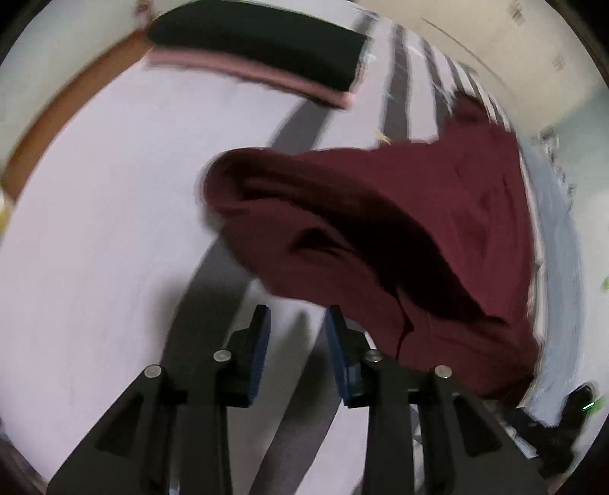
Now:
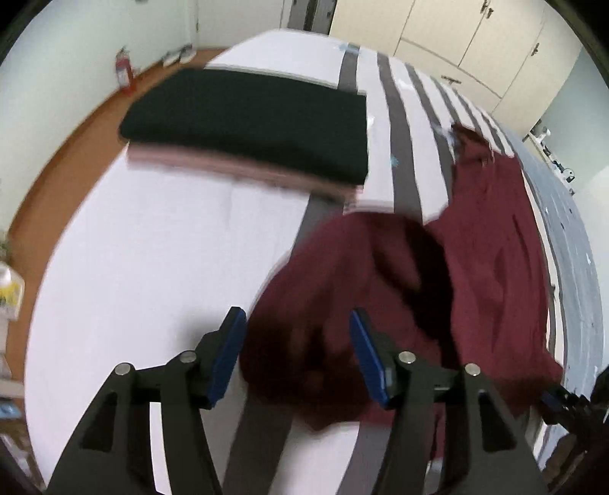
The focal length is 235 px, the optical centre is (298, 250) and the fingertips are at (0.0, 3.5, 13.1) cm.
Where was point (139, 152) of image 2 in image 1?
[161, 54]
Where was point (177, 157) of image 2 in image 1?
[193, 57]
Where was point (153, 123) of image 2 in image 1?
[181, 26]
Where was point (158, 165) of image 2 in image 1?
[174, 66]
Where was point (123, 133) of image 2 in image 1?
[150, 37]
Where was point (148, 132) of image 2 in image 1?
[176, 32]
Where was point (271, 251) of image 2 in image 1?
[260, 131]
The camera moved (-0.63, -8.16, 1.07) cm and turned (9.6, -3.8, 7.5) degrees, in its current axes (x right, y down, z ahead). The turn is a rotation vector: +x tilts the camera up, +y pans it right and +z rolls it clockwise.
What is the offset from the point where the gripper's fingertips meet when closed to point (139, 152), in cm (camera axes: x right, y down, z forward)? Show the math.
Same point in image 1: (161, 54)
Lens distortion: too large to triangulate
Depth ≈ 21.3 cm
Right of the camera ≈ -18.8 cm
Down from the camera ≈ -11.6 cm
From the fingertips = (right, down, depth) − fingertips = (-18.8, -11.6, 21.3) − (0.0, 3.5, 13.1) = (-18.8, -15.1, 8.2) cm
Would closing now pinch that exact spot? no
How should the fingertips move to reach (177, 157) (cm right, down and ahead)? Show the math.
Same point in image 1: (193, 57)
Lens distortion: too large to triangulate
Depth ≈ 22.2 cm
Right of the camera ≈ -13.6 cm
Down from the camera ≈ -10.4 cm
From the fingertips = (right, down, depth) − fingertips = (-13.6, -10.4, 22.2) − (0.0, 3.5, 13.1) = (-13.6, -13.9, 9.1) cm
Would closing now pinch that exact spot? no
